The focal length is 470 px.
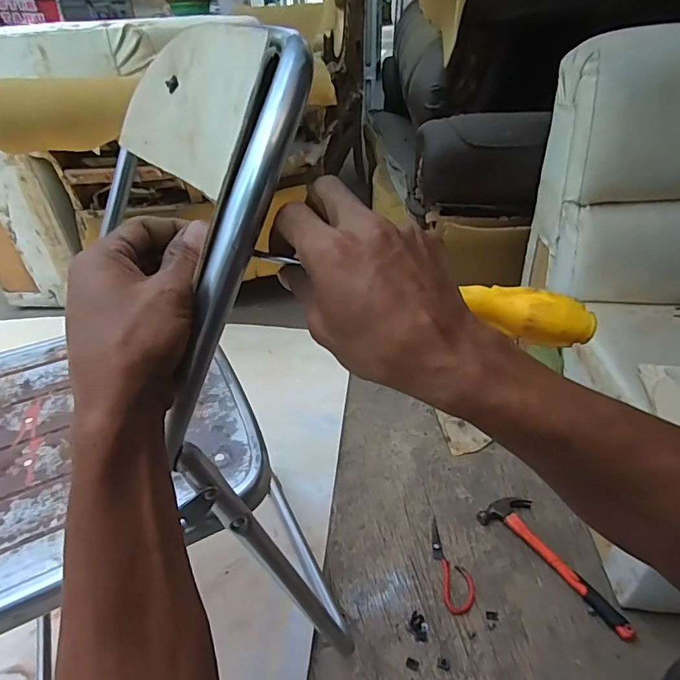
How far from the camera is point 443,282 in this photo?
256 millimetres

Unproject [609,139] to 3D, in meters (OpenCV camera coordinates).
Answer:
(0.462, -0.343, 0.810)

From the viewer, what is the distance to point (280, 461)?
98.0 centimetres

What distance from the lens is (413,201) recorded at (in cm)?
119.3

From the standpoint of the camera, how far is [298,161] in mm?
1231

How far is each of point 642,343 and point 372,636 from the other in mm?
631

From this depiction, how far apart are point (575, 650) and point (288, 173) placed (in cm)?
116.7

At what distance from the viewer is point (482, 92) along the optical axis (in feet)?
3.647

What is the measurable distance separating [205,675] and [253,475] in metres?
0.193

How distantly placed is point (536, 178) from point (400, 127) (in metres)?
0.654

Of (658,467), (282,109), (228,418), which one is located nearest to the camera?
(658,467)

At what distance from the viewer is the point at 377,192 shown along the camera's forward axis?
1.305 meters

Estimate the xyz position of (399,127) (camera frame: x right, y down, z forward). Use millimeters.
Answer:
(195, -692, 1544)

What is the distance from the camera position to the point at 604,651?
2.248 feet

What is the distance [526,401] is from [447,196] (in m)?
0.968

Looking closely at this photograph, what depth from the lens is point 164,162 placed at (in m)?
0.560

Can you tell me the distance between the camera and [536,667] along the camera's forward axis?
0.670 meters

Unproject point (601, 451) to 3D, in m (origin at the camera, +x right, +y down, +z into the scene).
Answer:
(0.129, 0.055, 0.233)

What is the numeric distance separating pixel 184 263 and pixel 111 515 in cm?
14.1

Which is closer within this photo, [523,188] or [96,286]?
[96,286]

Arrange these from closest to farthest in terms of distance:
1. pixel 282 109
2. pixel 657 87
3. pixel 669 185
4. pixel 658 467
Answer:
pixel 658 467, pixel 282 109, pixel 657 87, pixel 669 185

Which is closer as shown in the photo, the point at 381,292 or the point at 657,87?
the point at 381,292

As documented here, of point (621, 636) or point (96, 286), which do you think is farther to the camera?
point (621, 636)
